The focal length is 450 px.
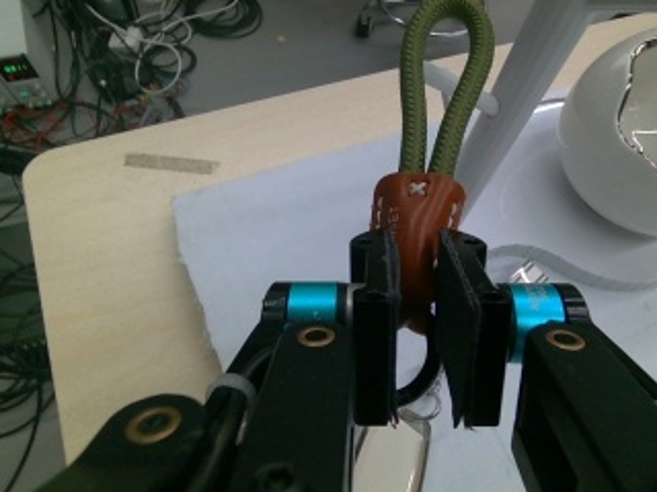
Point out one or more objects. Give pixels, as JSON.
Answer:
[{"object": "olive cord keychain", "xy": [419, 210]}]

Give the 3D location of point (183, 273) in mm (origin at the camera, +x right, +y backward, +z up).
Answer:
(-95, -305, -18)

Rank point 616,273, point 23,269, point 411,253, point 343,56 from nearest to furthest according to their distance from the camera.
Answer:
1. point 411,253
2. point 616,273
3. point 23,269
4. point 343,56

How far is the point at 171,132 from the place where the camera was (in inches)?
14.27

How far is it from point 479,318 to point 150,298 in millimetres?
265

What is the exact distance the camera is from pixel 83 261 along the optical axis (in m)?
0.31

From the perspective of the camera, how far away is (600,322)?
280 mm

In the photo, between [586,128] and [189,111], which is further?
[189,111]

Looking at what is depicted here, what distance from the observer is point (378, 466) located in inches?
8.97

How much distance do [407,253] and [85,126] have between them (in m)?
1.23

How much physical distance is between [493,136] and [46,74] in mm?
1245

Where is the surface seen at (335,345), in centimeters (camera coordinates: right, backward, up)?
(0.1, -6.6, -1.5)

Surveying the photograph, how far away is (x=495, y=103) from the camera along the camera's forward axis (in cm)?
17.6

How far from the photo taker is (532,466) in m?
0.07

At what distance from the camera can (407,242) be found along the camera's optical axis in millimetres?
90

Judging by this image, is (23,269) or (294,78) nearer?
(23,269)

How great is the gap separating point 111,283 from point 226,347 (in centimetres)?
9.4

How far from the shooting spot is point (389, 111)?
380 millimetres
